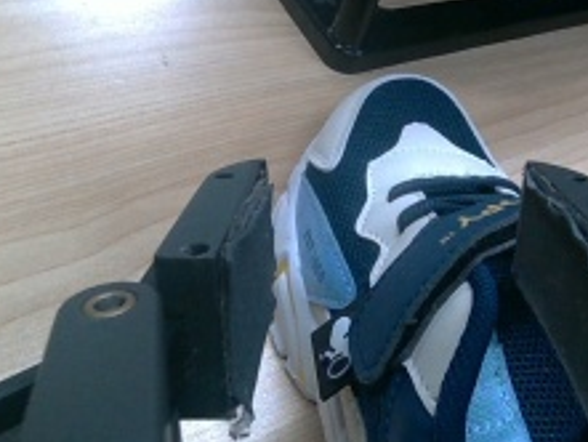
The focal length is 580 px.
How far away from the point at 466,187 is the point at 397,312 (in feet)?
0.234

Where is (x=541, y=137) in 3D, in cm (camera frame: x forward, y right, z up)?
(28.6, 12.8, 4.3)

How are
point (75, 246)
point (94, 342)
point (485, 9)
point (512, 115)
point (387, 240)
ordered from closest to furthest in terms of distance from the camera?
1. point (94, 342)
2. point (387, 240)
3. point (75, 246)
4. point (512, 115)
5. point (485, 9)

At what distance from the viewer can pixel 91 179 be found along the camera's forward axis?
224mm

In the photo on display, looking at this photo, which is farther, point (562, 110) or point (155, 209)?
point (562, 110)

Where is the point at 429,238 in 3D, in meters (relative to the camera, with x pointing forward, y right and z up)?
(0.136, 0.033, -0.004)

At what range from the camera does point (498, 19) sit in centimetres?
31.9

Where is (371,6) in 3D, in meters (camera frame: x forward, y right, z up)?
(0.261, 0.036, 0.098)

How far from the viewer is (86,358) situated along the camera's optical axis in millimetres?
67

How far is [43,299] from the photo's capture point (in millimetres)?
196

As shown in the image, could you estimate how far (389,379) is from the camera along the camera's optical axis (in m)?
0.132

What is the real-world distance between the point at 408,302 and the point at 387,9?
0.220m

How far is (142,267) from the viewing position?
0.208m

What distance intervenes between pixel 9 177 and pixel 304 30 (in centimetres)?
15.1

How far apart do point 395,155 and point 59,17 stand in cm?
17.2

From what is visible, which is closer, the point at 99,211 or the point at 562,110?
the point at 99,211

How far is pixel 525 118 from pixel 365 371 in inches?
8.31

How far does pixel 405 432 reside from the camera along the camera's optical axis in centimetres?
12.4

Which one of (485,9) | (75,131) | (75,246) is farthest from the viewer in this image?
(485,9)

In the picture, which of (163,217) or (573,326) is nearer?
(573,326)

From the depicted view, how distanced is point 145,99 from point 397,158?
11.8 cm

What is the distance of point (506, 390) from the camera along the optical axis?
0.140 meters

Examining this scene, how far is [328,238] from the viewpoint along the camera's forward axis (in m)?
0.178
